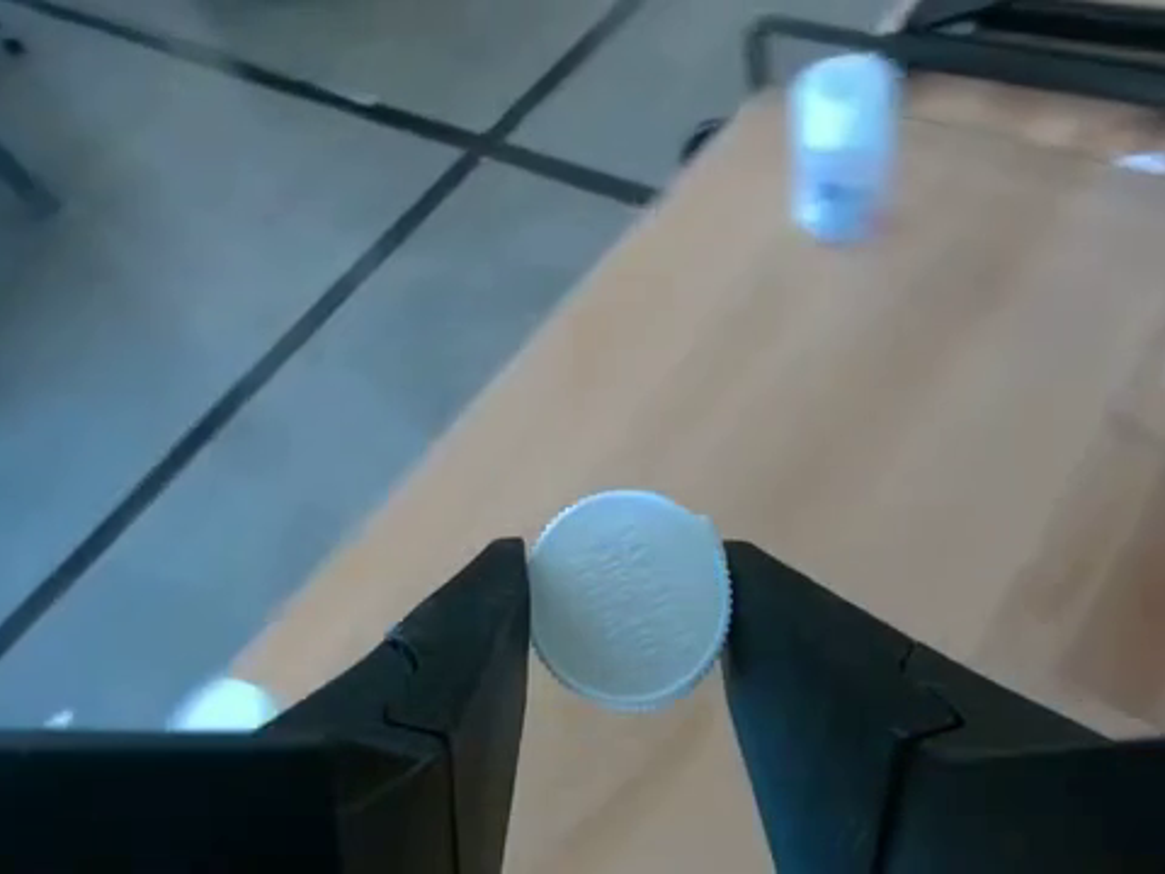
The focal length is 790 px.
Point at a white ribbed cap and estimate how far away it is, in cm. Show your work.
Position in the image: (632, 579)
Opposite edges: (629, 491), (629, 710)
Size in pixels = 710 - 491 = 219 px
Physical size: about 2.6 cm
Distance from the camera = focal length * physical size / size in pixels = 790 * 2.6 / 219 = 9.4 cm
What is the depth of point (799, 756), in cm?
7.8
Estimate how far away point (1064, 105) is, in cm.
51.0
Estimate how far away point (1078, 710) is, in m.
0.326
